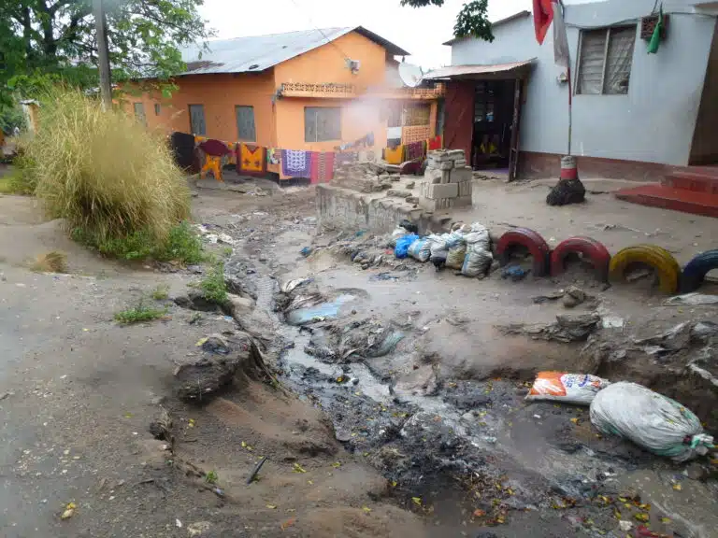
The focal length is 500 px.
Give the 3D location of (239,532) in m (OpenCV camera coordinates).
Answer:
(-0.57, 1.27, 2.38)

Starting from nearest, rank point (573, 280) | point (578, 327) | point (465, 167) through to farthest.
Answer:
point (578, 327), point (573, 280), point (465, 167)

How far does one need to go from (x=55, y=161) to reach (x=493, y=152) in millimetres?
10951

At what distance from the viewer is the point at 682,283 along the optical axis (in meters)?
5.31

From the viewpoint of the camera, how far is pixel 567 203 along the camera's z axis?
29.2 ft

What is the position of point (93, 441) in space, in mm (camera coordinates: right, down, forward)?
(-1513, 981, 2828)

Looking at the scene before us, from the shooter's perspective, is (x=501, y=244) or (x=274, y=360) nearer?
(x=274, y=360)

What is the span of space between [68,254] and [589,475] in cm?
620

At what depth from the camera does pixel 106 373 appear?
3.55m

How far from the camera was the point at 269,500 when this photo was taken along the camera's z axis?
2.79 meters

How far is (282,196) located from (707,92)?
10770 millimetres

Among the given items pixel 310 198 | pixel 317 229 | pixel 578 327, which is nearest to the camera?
pixel 578 327

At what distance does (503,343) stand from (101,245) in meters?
5.18

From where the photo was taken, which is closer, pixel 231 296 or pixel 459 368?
pixel 459 368

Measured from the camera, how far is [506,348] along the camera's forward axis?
5.27 m

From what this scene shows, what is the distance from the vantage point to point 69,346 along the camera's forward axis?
3.88m

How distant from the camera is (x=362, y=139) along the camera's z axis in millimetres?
17141

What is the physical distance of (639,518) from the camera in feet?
10.9

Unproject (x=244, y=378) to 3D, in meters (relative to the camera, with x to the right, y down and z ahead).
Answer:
(-0.96, 0.92, 4.19)

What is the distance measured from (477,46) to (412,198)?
529 centimetres

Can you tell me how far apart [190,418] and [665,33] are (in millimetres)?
9840

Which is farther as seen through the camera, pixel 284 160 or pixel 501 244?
pixel 284 160

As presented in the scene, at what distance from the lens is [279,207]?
14.5 meters
